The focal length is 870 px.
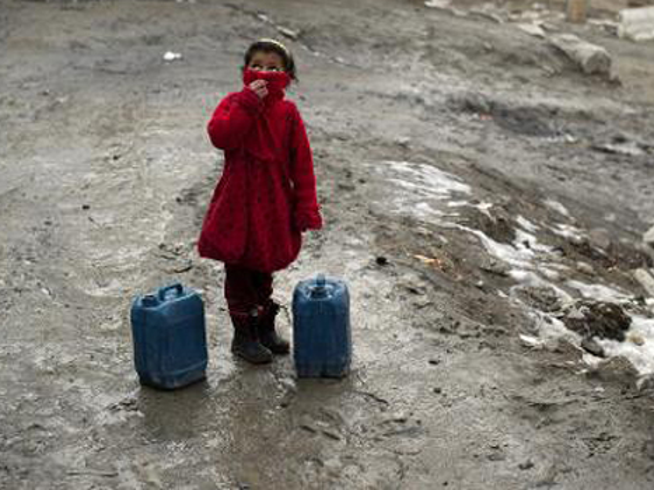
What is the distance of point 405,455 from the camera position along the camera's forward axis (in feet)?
11.4

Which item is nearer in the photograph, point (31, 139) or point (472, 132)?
point (31, 139)

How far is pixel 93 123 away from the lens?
25.5 ft

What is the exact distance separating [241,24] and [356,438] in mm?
9223

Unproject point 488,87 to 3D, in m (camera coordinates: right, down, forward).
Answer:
(2.06, -2.01, 11.22)

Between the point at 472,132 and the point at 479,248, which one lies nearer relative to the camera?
the point at 479,248

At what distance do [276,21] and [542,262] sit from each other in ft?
23.8

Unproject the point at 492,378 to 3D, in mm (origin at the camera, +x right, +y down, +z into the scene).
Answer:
(758, 614, 4026)

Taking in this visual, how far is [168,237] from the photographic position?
541cm

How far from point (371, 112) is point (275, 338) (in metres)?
5.62

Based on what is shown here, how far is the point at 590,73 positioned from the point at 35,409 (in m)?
10.8

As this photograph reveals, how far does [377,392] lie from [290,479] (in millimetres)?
741

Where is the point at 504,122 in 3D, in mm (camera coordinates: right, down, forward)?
(2097, -1445, 10350)

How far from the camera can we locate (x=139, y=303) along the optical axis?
351cm

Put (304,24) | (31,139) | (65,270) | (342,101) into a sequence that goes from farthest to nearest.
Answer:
1. (304,24)
2. (342,101)
3. (31,139)
4. (65,270)

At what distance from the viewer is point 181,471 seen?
129 inches

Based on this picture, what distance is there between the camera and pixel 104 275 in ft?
16.3

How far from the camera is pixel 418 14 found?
44.9 ft

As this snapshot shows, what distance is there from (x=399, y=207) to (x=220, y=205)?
2.77m

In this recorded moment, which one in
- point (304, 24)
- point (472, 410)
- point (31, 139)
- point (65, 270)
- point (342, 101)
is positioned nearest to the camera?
point (472, 410)

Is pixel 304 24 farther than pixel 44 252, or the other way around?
pixel 304 24

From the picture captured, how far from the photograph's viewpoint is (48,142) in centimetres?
733

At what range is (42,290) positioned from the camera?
476 cm
